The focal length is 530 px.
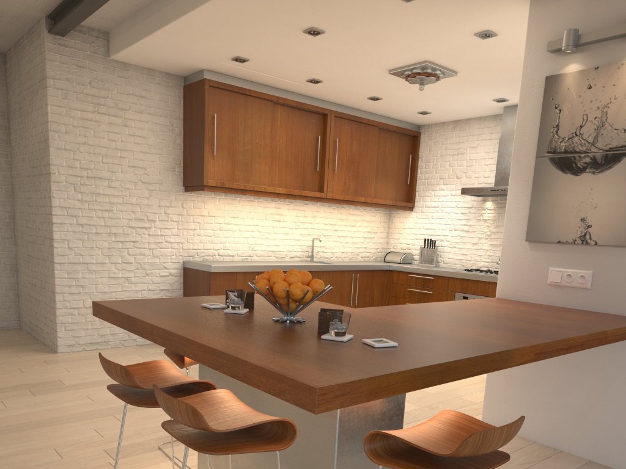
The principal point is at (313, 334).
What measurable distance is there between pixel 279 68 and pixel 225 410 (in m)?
4.23

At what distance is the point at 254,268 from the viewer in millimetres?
5774

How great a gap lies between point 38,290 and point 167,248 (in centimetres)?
139

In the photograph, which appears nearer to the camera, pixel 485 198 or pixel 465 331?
pixel 465 331

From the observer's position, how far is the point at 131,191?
5.39m

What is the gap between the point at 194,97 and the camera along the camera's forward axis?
539cm

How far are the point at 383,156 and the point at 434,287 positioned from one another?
1917 millimetres

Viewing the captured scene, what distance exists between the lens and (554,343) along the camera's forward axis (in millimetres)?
2176

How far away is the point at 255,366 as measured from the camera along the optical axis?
156 cm

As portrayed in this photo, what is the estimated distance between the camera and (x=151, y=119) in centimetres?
540

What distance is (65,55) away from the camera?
15.7 feet

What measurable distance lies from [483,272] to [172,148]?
3.71 metres

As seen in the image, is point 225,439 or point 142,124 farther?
point 142,124

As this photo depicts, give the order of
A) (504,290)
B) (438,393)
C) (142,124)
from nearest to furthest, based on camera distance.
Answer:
(504,290), (438,393), (142,124)

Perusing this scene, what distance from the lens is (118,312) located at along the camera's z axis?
2346mm

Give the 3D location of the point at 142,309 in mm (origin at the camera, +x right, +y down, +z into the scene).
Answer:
(-774, -108, 2416)

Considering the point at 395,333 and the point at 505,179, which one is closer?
the point at 395,333

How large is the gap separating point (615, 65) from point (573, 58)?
27 cm

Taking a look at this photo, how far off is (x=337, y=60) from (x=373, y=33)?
725mm

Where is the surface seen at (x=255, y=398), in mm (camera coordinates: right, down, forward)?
(-247, 280, 2300)

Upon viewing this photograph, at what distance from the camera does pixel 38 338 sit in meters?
5.74

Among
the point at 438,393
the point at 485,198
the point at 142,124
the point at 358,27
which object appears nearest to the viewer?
the point at 358,27

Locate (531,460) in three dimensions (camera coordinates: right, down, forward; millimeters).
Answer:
(1332, 775, 3249)
